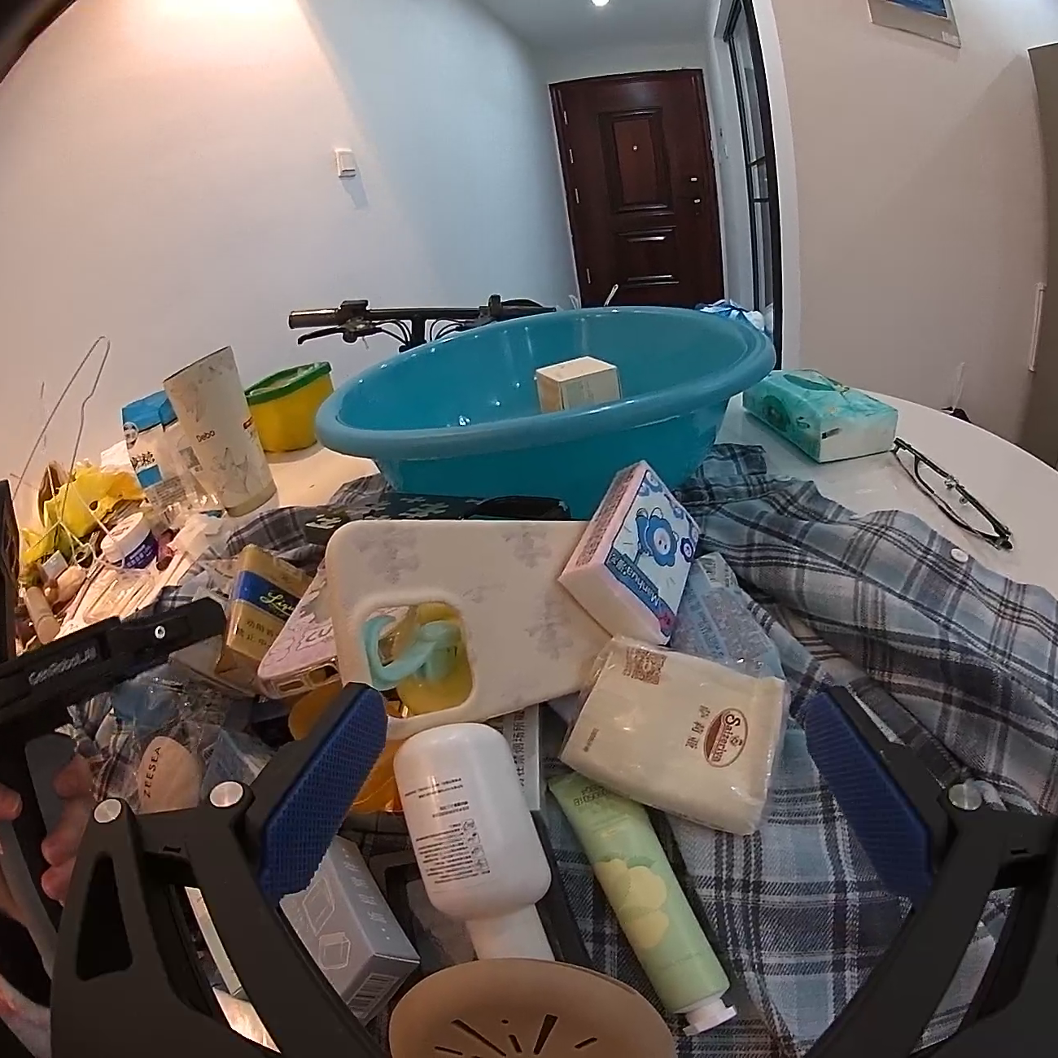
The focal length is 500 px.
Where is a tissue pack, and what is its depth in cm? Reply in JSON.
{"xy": [819, 412], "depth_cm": 34.6}
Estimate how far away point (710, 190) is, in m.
2.992
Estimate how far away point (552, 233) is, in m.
2.881
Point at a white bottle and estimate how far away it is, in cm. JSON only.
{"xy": [473, 823], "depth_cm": 12.1}
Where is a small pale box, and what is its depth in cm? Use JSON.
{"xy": [579, 385], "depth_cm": 40.4}
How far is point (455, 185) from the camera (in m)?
1.605
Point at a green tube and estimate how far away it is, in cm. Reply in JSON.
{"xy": [636, 880], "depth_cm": 13.6}
